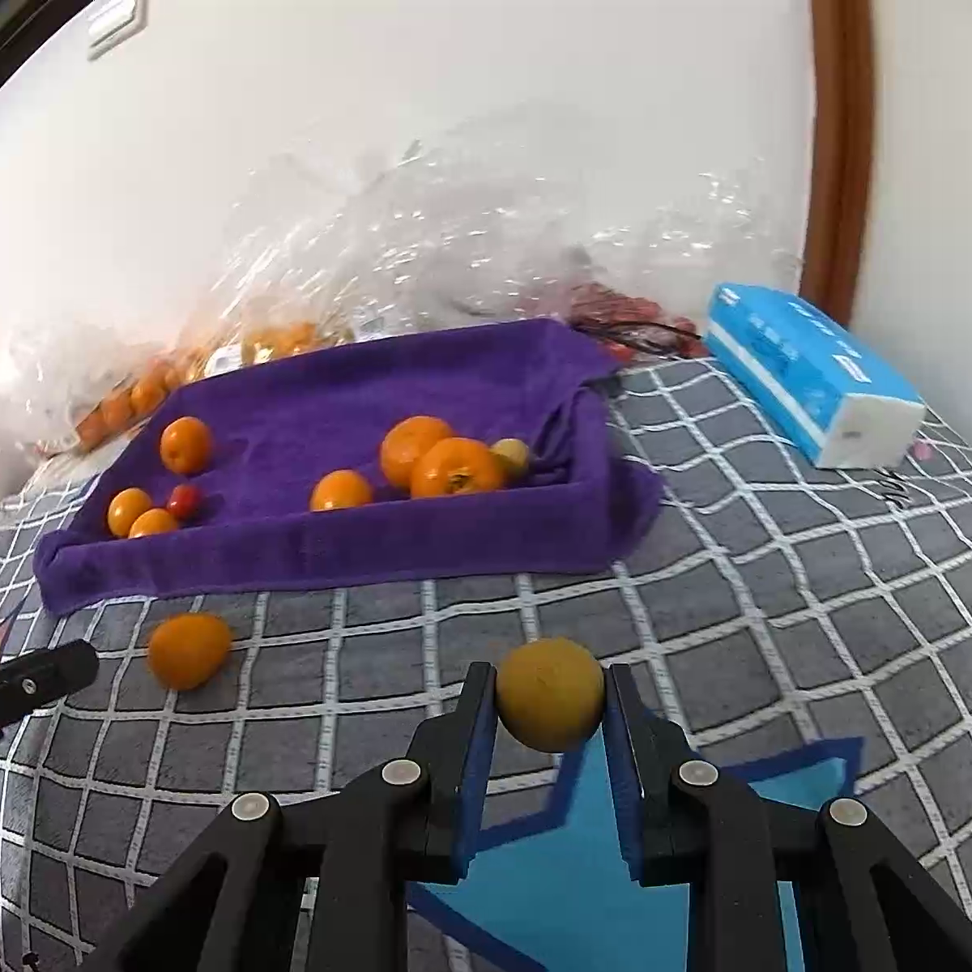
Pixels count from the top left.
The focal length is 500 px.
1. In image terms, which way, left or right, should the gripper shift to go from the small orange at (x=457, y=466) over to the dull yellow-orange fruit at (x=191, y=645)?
Left.
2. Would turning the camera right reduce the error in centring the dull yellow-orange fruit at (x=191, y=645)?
No.
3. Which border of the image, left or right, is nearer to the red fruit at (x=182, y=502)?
Left.
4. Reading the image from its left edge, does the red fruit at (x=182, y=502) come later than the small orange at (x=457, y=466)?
No.
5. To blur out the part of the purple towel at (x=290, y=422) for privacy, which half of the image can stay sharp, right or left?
Right.
